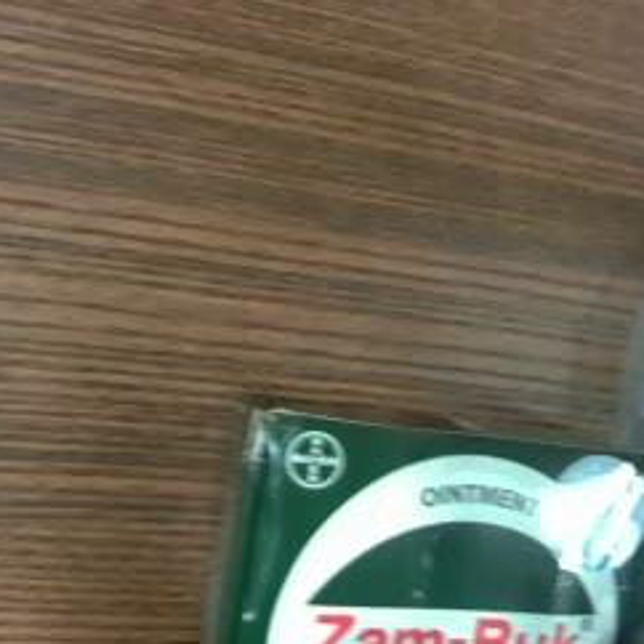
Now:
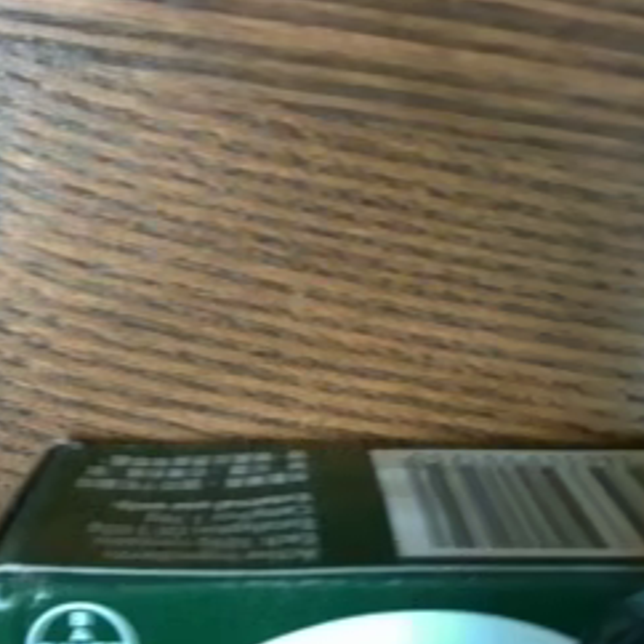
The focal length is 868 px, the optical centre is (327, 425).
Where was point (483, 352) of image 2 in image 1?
[33, 635]
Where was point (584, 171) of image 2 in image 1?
[77, 523]
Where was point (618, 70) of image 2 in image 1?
[86, 467]
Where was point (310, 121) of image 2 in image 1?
out of view
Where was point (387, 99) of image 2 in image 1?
out of view
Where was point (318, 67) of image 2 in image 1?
out of view
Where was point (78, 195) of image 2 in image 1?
out of view
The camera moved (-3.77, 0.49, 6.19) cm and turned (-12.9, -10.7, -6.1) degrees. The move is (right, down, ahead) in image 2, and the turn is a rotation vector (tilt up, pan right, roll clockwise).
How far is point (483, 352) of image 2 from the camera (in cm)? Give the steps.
In image 1: (33, 635)
Lens distortion: small
Corrected for the turn = (33, 635) rotated by (12.9, 10.7, 6.1) degrees = (201, 409)
Parallax in x = 201 − 483 = -282 px
Pixels from centre = 201 − 327 = -126 px
Depth = (focal length × move right − pixels from centre × move ahead) / parallax = (868 × (-3.77) − (-126) × 6.19) / (-282) = (-3272.36 − (-779.94)) / (-282) = -2492.42 / (-282) = 8.8 cm
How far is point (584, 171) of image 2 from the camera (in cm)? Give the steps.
In image 1: (77, 523)
Lens distortion: small
Corrected for the turn = (77, 523) rotated by (12.9, 10.7, 6.1) degrees = (247, 309)
Parallax in x = 247 − 584 = -337 px
Pixels from centre = 247 − 327 = -80 px
Depth = (focal length × move right − pixels from centre × move ahead) / parallax = (868 × (-3.77) − (-80) × 6.19) / (-337) = (-3272.36 − (-495.2)) / (-337) = -2777.16 / (-337) = 8.2 cm
